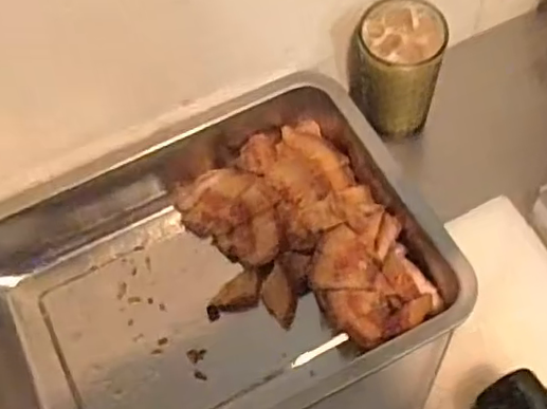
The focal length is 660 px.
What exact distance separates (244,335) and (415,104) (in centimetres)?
26.4

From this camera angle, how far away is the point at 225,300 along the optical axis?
600mm

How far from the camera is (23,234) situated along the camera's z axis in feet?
2.080

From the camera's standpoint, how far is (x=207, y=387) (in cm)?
56.5

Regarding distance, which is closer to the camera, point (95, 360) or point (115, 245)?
point (95, 360)

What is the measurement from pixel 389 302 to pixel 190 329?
0.590ft

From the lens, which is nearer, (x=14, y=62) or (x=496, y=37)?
(x=14, y=62)

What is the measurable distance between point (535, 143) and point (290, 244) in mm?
355

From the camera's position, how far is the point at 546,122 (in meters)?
0.754

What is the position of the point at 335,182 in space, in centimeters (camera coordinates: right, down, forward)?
(6.0, -2.0, 62.8)

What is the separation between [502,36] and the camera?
0.726 meters

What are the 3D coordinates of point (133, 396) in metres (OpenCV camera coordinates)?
(-0.117, 0.164, 0.564)

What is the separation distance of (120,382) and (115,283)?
97 millimetres

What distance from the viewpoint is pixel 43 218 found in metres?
0.641

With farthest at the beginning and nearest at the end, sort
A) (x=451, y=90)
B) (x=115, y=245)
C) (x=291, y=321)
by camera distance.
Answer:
(x=451, y=90), (x=115, y=245), (x=291, y=321)

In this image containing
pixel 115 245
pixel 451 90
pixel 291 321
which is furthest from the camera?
pixel 451 90

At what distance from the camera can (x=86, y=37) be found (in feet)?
1.976

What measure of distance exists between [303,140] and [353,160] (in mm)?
54

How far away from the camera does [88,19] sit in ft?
1.960

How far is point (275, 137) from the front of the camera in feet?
2.173

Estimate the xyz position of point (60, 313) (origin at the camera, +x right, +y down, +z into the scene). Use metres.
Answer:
(-0.187, 0.099, 0.612)

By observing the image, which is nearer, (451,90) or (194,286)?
(194,286)

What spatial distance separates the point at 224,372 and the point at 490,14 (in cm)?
45.8
